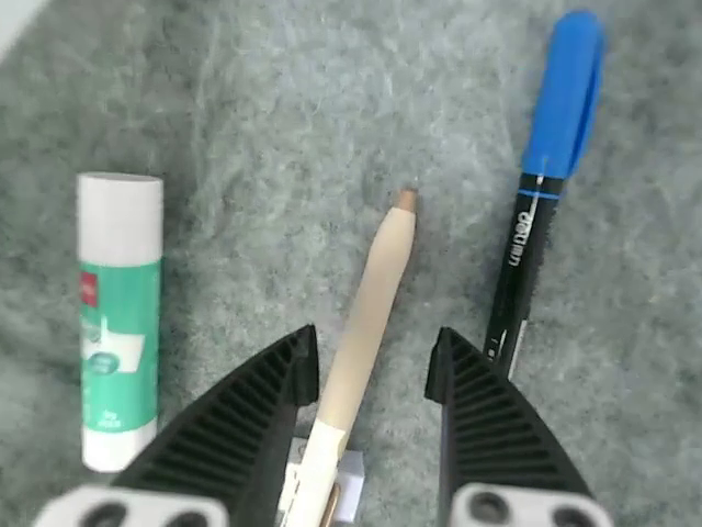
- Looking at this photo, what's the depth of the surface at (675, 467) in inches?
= 6.7
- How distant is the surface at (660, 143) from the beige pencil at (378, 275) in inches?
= 3.6
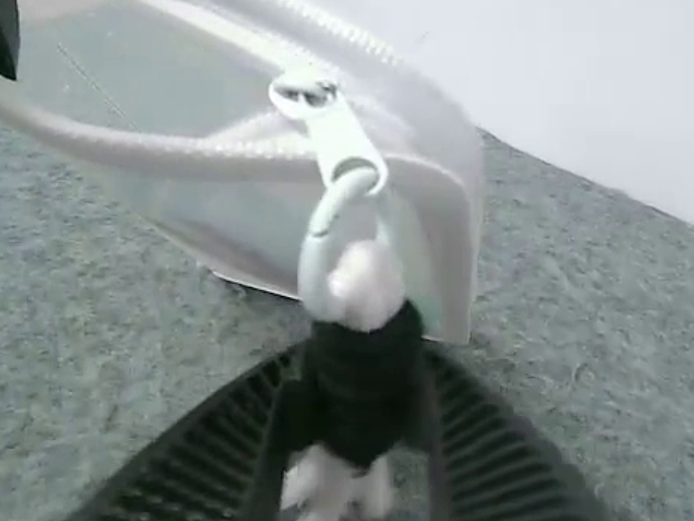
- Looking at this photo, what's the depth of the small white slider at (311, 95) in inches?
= 4.8
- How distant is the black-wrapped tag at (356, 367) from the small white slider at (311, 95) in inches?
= 1.9
